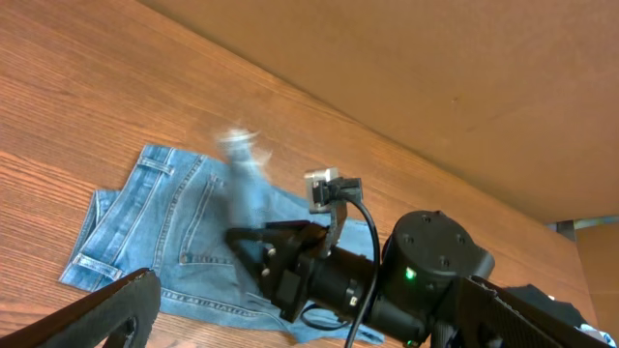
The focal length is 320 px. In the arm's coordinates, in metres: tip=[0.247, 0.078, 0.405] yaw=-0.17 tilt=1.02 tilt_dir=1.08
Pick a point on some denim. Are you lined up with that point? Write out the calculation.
Denim: pixel (158, 222)
Going straight down, the gripper lands at: (163, 325)
Gap right in the image ≈ -0.036 m
Gap up in the image ≈ 0.136 m
Image right, in the arm's axes = (cos(yaw), sin(yaw)) = (cos(-0.17), sin(-0.17)) = (0.986, -0.169)
Image up, in the arm's axes = (-sin(yaw), cos(yaw)) = (0.169, 0.986)
Move = gap right × image right + gap up × image up = -0.036 × (0.986, -0.169) + 0.136 × (0.169, 0.986) = (-0.013, 0.140) m
Goal = tip + move = (0.247, 0.078) + (-0.013, 0.140) = (0.234, 0.218) m
Distance to move = √((-0.013)² + 0.140²) = 0.141 m
Lined up (within 0.02 m)? 0.141 ≥ 0.02, so no
